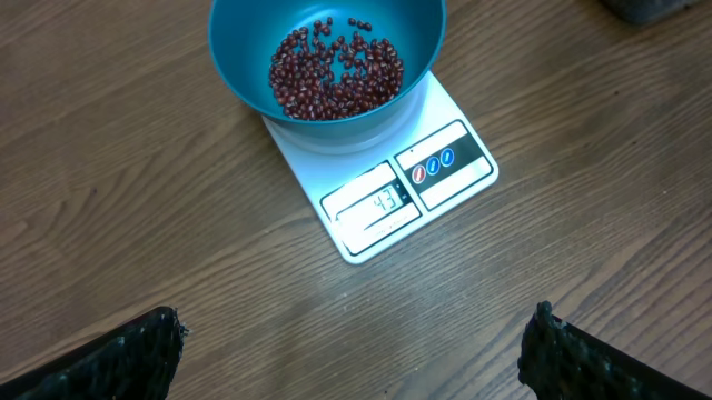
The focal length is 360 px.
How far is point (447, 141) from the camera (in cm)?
31.1
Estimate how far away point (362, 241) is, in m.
0.298
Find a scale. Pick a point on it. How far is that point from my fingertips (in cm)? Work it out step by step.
Where the fingertips would meet: pixel (353, 328), depth ≈ 9.5 cm
Scale: pixel (384, 182), depth ≈ 30.6 cm
Forward = object depth − fingertip depth = 30.6 − 9.5 = 21.1 cm
Right of the fingertips ≈ 2.4 cm
Down from the fingertips ≈ -4.9 cm
Distance = √(forward² + right² + down²) = √(21.1² + 2.4² + (-4.9)²) = 21.8 cm
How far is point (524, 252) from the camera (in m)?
0.303
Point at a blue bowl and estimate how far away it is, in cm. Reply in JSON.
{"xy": [250, 23], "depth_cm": 29.1}
